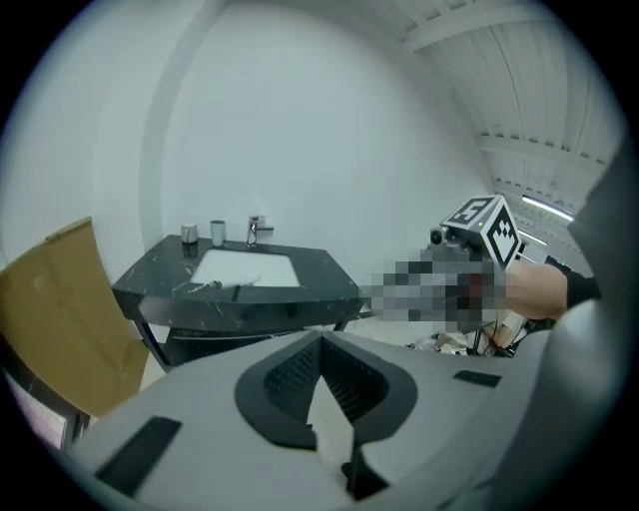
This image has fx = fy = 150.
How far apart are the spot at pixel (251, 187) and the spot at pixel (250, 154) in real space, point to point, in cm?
20.4 cm
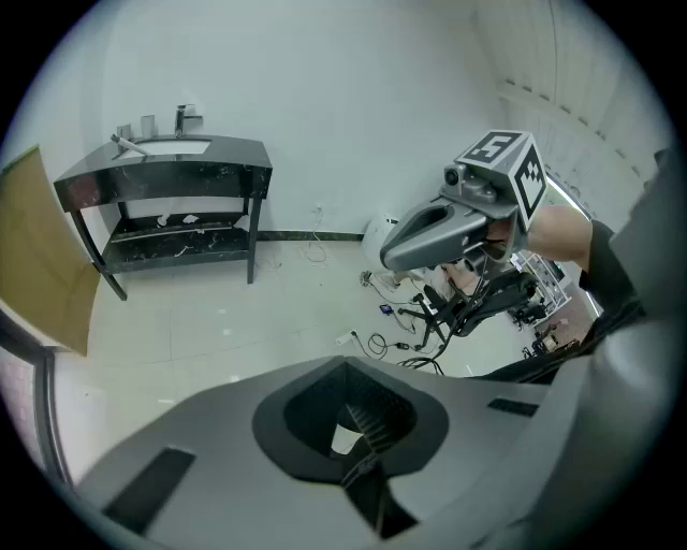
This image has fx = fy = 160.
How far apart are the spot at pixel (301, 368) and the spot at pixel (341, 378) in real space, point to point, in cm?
3.0 cm
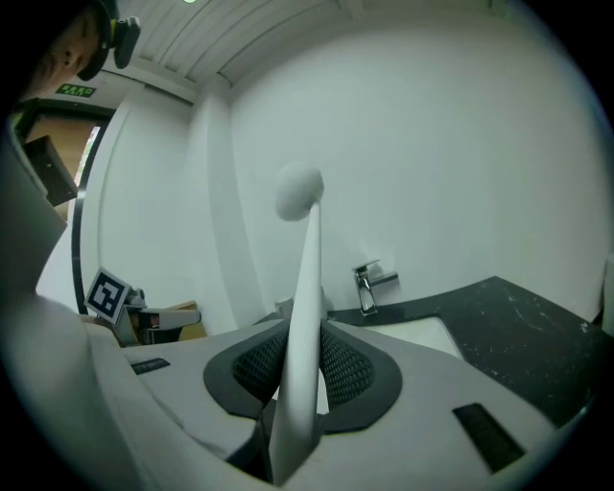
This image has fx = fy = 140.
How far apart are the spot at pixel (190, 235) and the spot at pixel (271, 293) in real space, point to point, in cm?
58.6 cm
